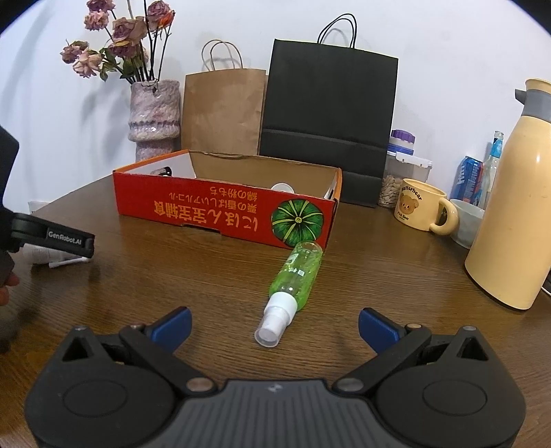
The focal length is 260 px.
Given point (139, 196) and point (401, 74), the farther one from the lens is point (401, 74).
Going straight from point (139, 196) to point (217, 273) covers 0.187 meters.
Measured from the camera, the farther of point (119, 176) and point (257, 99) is point (257, 99).
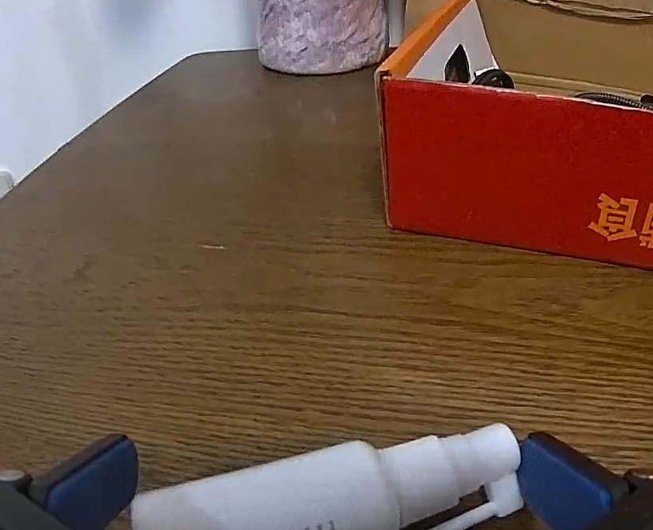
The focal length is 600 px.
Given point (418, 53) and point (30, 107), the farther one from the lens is point (30, 107).
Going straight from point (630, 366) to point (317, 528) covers 0.127 meters.
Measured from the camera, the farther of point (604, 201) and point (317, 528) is point (604, 201).
